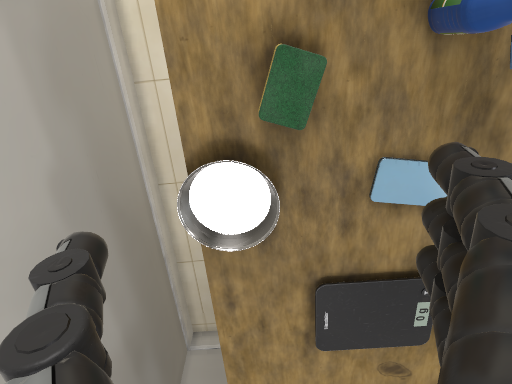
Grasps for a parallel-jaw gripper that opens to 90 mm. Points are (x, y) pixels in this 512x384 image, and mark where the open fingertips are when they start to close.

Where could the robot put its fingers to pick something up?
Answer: [[258, 78], [320, 96]]

